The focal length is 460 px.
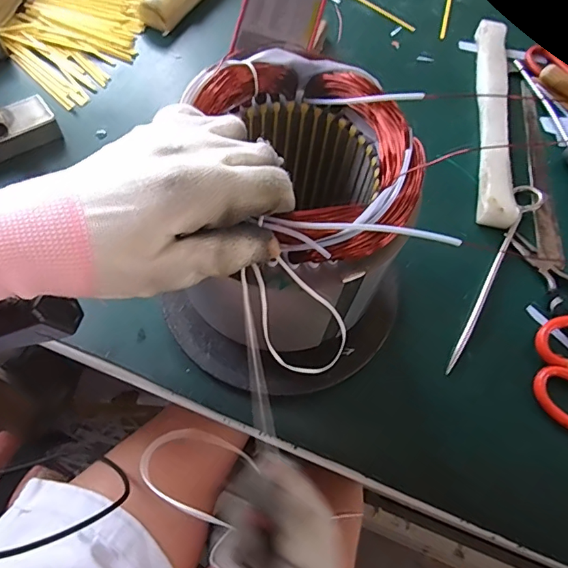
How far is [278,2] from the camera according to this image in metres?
0.465

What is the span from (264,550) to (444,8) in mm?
641

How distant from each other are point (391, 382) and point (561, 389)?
13.3cm

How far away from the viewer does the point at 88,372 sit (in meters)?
1.032

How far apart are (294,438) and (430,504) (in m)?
0.111

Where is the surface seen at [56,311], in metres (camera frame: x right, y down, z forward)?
(-0.118, 0.014, 0.240)

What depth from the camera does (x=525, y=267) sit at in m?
0.419

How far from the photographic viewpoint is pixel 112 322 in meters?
0.375

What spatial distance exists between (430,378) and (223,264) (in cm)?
23.3

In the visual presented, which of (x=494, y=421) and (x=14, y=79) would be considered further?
(x=14, y=79)

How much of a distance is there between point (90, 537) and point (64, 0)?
57.9cm

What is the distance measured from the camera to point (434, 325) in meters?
0.387

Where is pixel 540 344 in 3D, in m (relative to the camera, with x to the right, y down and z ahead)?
(0.211, 0.050, 0.379)

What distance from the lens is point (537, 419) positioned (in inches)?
14.09

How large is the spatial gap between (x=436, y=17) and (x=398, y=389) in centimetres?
48.4

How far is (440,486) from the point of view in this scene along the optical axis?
0.353 metres

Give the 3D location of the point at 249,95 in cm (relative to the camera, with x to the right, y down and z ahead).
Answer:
(-2.1, -11.5, 28.1)

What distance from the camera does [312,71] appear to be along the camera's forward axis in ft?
0.932

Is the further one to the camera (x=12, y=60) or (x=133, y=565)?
(x=12, y=60)

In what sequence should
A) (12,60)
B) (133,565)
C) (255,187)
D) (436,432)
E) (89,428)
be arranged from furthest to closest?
(89,428) > (12,60) > (133,565) > (436,432) > (255,187)

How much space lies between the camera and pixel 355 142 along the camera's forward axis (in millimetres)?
297

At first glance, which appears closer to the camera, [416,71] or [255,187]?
[255,187]

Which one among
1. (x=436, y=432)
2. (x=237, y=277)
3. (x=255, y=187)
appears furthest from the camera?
(x=436, y=432)
